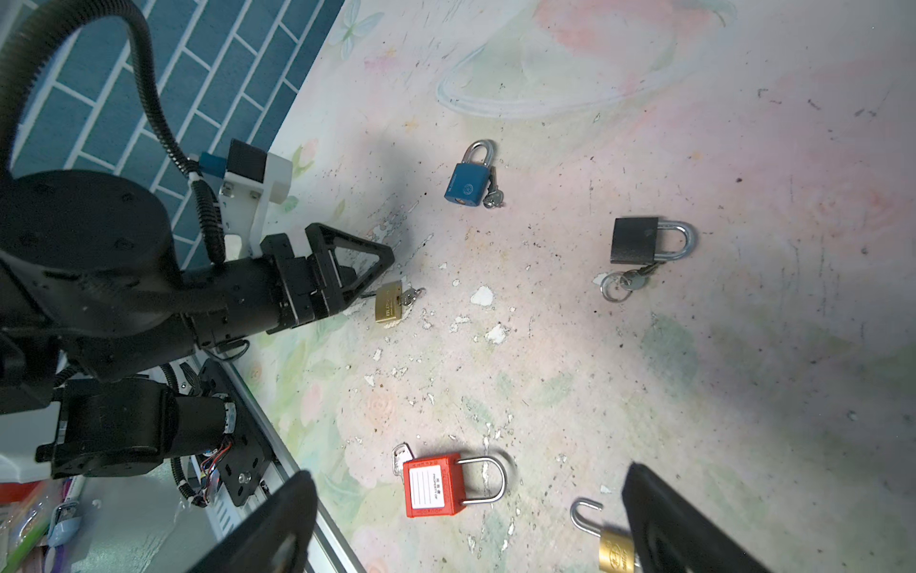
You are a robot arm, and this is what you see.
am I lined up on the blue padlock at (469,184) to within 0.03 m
no
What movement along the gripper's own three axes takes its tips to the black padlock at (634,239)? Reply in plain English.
0.124 m to the right, 0.019 m up and 0.162 m forward to reach the black padlock at (634,239).
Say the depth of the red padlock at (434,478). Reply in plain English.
The red padlock at (434,478) sits about 0.252 m away.
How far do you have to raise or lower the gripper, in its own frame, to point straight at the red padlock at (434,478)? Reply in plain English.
The gripper's vertical error to the red padlock at (434,478), expressed in its own frame, is 0.142 m down.
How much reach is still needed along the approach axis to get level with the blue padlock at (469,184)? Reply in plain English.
It's 0.260 m.
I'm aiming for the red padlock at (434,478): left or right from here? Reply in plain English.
Easy: left.
